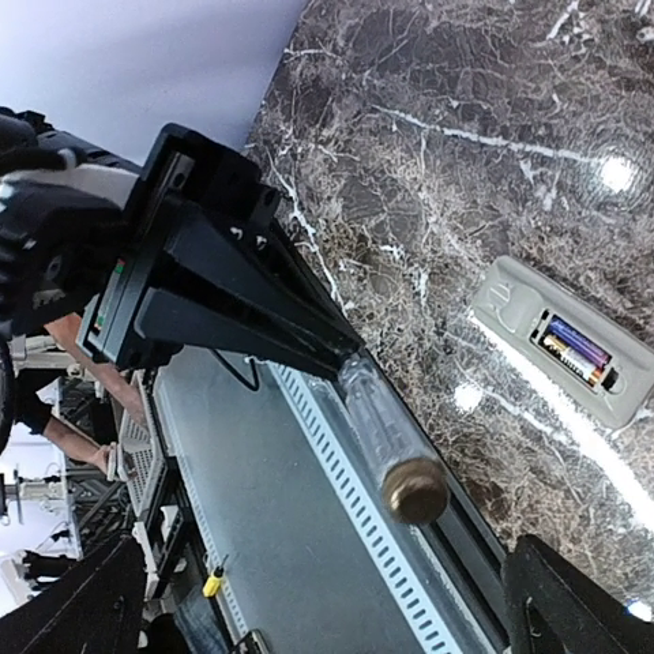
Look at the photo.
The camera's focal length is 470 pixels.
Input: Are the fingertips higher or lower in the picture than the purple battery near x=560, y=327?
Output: Lower.
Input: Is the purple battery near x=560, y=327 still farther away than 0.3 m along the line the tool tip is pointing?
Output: No.
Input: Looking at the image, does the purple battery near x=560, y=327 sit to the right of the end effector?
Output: Yes.
